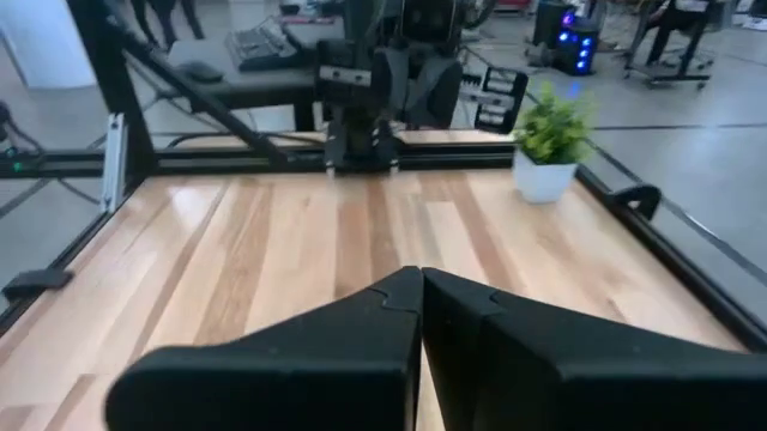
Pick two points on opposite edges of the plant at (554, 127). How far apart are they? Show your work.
True size ≈ 9.4 cm
Endpoints: (554, 93), (554, 163)
Apparent size = 163 - 93 = 70 px
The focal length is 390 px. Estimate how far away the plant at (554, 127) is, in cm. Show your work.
Distance from the camera = focal length · true size / apparent size = 390 · 9.4 / 70 = 52.4 cm
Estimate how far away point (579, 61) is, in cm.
391.7
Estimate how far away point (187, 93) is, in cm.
58.2
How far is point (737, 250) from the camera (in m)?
1.813
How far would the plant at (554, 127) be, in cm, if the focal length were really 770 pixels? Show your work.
Distance from the camera = focal length · true size / apparent size = 770 · 9.4 / 70 = 103.4 cm
